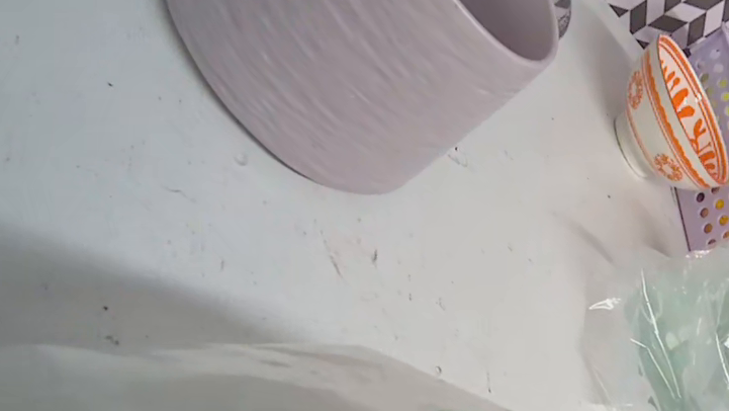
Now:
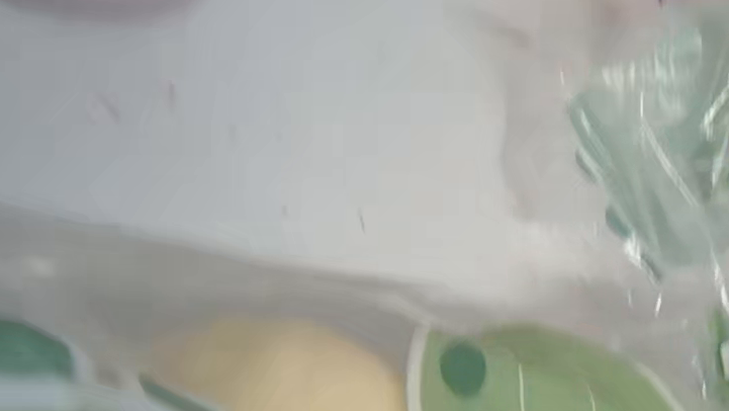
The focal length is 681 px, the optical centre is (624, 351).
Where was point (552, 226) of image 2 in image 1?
[612, 410]
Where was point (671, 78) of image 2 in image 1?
[717, 301]
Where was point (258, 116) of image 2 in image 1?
[426, 282]
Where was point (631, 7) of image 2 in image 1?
[665, 230]
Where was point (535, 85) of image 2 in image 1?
[603, 285]
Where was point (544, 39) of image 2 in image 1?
[610, 248]
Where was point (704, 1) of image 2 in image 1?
out of view
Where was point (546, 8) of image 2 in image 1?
[612, 222]
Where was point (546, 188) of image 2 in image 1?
[609, 376]
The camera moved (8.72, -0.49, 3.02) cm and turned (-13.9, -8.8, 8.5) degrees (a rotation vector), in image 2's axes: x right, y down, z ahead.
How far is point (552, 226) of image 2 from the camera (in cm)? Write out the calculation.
Same point in image 1: (612, 410)
Lens distortion: small, but non-square pixels can throw off triangulation
Depth by eye ~ 35.1 cm
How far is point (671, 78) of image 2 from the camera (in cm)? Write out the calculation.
Same point in image 1: (717, 301)
Lens distortion: small, but non-square pixels can throw off triangulation
Depth by eye ~ 38.0 cm
